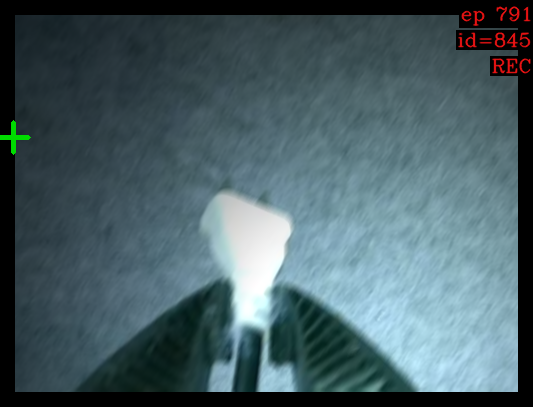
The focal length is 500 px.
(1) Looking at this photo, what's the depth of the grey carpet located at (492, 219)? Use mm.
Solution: 243 mm
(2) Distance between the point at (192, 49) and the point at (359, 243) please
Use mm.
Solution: 117 mm
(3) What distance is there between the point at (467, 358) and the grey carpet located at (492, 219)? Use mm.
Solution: 74 mm
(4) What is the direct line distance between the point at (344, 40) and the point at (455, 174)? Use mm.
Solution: 81 mm
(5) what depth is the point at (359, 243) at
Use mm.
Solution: 241 mm
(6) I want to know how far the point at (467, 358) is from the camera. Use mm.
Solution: 257 mm
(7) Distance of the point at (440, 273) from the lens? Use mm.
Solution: 247 mm
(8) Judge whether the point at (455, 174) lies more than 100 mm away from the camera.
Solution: yes
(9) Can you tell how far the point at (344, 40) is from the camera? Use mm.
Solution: 224 mm
